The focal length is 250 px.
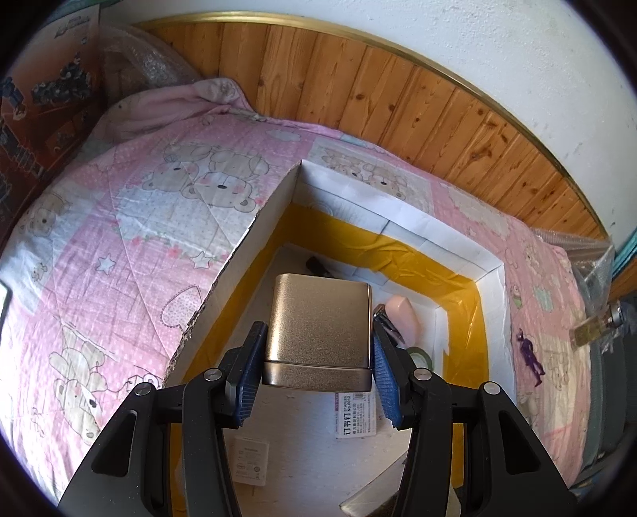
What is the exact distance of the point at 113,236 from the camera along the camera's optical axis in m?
0.234

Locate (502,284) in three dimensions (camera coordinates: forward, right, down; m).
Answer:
(0.188, 0.183, 0.020)

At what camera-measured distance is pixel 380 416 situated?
208 mm

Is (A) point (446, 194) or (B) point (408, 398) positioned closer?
(B) point (408, 398)

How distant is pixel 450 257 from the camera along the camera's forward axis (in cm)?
21.7

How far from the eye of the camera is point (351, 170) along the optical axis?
0.410m

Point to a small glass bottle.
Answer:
(597,326)

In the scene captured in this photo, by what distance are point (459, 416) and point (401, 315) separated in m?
0.177

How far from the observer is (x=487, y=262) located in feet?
0.672

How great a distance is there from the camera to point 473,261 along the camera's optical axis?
0.690 ft

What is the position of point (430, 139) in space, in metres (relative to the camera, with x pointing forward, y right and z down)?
(0.436, 0.247, -0.265)

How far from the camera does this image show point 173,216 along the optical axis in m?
0.274

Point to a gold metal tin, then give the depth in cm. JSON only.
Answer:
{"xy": [319, 318], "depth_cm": 10.7}

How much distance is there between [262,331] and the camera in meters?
0.106

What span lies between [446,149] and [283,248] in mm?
436

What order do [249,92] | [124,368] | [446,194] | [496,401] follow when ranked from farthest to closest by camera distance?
[446,194] → [249,92] → [124,368] → [496,401]

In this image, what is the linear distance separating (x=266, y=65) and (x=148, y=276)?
1.405 ft

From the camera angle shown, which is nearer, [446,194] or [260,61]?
[260,61]

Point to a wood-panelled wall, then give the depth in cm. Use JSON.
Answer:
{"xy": [398, 92], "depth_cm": 36.7}

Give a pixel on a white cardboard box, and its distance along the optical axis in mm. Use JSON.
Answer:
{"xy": [492, 278], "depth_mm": 205}

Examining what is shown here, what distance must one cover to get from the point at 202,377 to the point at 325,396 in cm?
17.1
